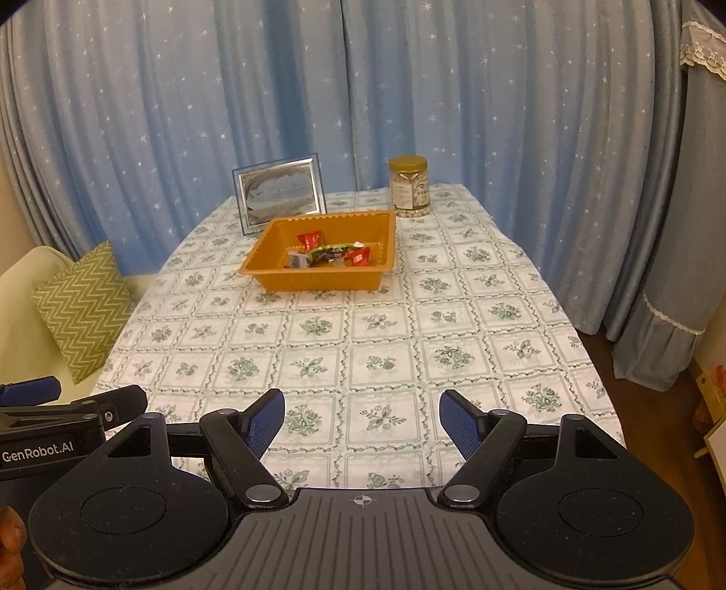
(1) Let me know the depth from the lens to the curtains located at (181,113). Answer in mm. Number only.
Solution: 837
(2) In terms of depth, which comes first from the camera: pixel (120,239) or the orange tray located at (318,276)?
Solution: orange tray located at (318,276)
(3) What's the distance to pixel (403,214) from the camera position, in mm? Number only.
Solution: 803
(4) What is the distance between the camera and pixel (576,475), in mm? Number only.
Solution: 55
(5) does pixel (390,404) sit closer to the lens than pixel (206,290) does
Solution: yes
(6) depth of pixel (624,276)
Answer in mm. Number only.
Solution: 1169
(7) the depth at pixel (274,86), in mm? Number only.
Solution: 829
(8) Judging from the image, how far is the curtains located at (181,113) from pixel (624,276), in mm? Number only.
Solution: 1838
